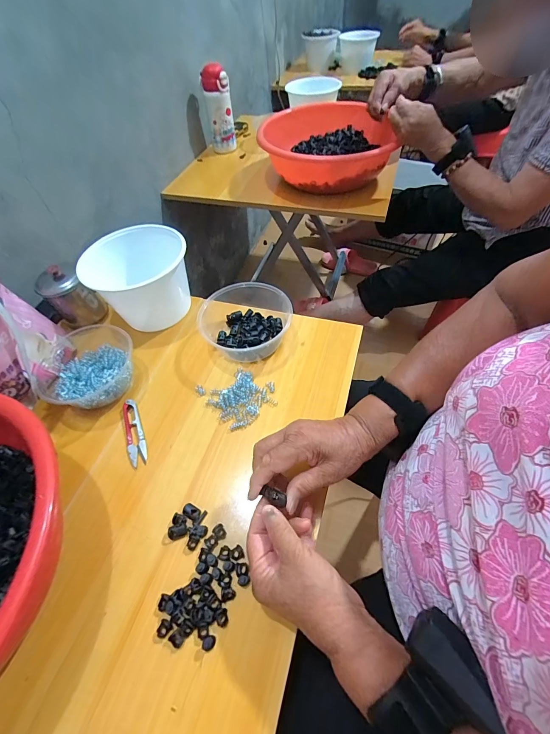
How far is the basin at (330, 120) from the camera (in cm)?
79.2
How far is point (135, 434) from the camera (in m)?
0.43
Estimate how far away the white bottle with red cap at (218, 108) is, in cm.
89.0
